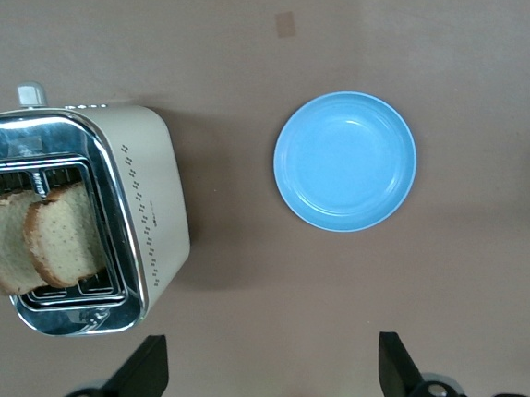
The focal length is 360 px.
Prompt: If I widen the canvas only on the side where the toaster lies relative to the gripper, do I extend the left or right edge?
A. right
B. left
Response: B

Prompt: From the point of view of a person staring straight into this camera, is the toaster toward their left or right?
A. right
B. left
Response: A

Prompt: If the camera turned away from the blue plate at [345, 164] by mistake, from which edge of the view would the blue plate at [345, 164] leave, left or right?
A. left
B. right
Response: B

